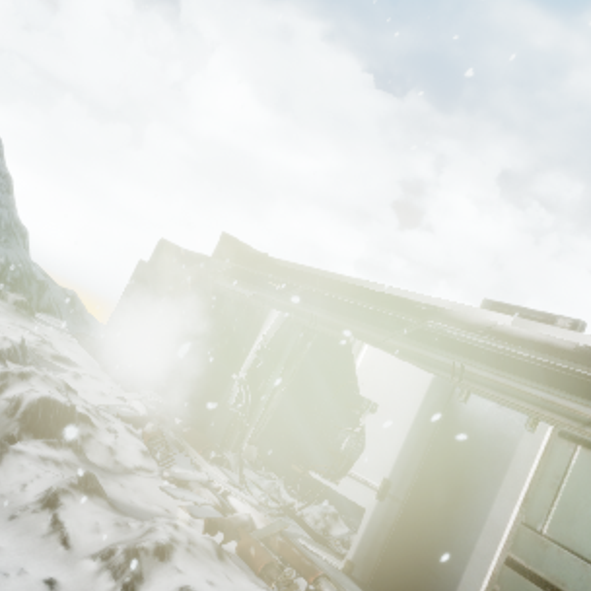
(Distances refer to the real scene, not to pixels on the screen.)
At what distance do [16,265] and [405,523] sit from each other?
16.1 m

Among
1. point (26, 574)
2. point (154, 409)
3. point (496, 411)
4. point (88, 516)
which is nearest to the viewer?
point (26, 574)

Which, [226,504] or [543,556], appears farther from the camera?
[226,504]

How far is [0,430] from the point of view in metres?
8.41

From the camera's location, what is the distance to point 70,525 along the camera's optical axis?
600cm

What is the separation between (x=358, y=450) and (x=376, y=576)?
1278 cm

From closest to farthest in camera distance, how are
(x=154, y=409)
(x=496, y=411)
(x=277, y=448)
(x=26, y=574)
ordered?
(x=26, y=574) < (x=496, y=411) < (x=154, y=409) < (x=277, y=448)

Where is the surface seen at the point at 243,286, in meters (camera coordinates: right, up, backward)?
(-1.23, 0.21, -14.39)

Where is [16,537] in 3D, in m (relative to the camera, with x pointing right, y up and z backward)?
(-2.64, -2.28, -5.83)

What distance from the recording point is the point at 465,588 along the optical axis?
6.99 m

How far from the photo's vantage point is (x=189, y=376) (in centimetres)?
1331

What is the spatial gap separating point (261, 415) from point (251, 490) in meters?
1.87

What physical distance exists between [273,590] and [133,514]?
77.5 inches

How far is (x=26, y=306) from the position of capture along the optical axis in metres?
17.1

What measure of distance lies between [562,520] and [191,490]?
4.67 meters

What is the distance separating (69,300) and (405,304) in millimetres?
14848

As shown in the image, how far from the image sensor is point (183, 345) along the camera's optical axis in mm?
14127

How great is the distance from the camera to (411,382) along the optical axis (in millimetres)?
8185

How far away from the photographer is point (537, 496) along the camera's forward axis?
6.64 m

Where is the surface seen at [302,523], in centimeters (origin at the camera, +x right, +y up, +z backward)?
(7, -332, -923)

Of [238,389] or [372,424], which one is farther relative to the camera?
[238,389]

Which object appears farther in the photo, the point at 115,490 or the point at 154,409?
the point at 154,409

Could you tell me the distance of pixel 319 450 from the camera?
62.5 feet
